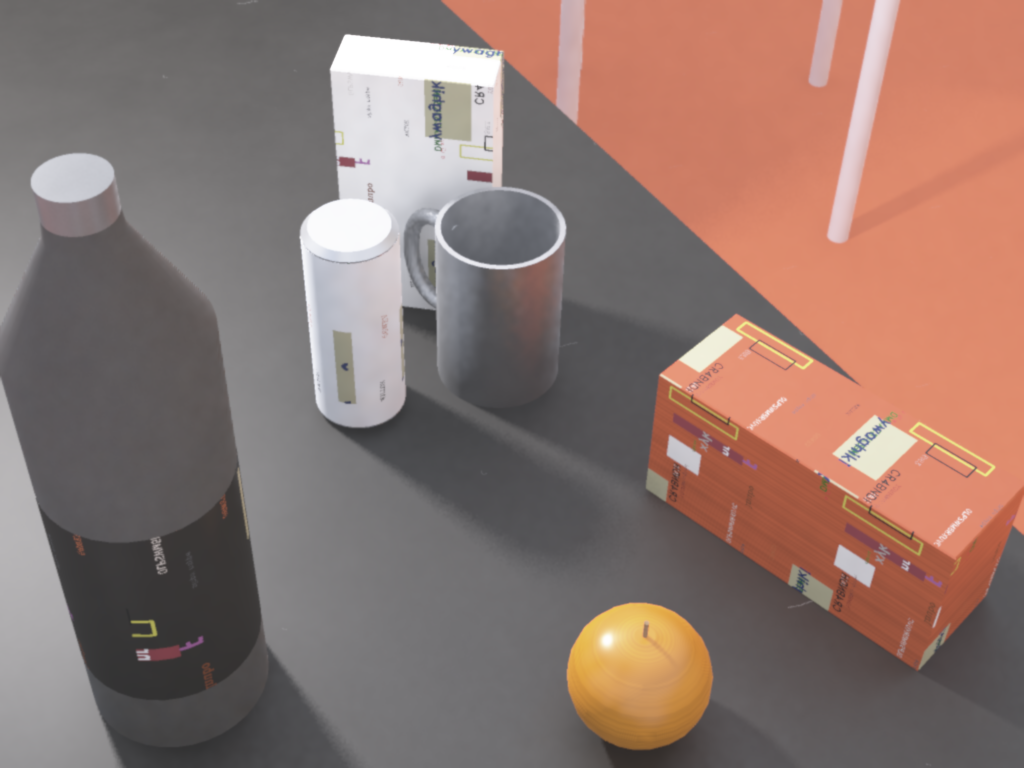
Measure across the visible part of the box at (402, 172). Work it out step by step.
Real span ≈ 9.7 cm
Edge pixels: (338, 171), (501, 174)
Span in the image = √((501 − 338)² + (174 − 171)²) = 163 px
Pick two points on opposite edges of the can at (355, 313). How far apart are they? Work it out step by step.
Real span ≈ 5.2 cm
Edge pixels: (308, 318), (401, 309)
Span in the image = √((401 − 308)² + (318 − 309)²) = 93 px
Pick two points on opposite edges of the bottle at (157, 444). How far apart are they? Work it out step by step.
Real span ≈ 8.5 cm
Edge pixels: (26, 465), (233, 433)
Span in the image = √((233 − 26)² + (465 − 433)²) = 209 px
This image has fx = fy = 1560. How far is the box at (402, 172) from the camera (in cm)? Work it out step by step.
Depth = focal length × real span / span in the image = 1560 × 9.7 / 163 = 92.8 cm
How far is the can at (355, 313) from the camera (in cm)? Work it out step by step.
Depth = focal length × real span / span in the image = 1560 × 5.2 / 93 = 87.2 cm
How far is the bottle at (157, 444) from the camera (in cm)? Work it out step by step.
Depth = focal length × real span / span in the image = 1560 × 8.5 / 209 = 63.4 cm
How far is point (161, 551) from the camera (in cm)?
66.0
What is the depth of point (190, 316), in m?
0.616
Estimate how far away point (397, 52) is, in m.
0.889
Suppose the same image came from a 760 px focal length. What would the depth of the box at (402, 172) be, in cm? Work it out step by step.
Depth = focal length × real span / span in the image = 760 × 9.7 / 163 = 45.2 cm
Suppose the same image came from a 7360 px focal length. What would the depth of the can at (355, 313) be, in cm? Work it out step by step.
Depth = focal length × real span / span in the image = 7360 × 5.2 / 93 = 411.5 cm
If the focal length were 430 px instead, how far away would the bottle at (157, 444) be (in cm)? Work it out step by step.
Depth = focal length × real span / span in the image = 430 × 8.5 / 209 = 17.5 cm
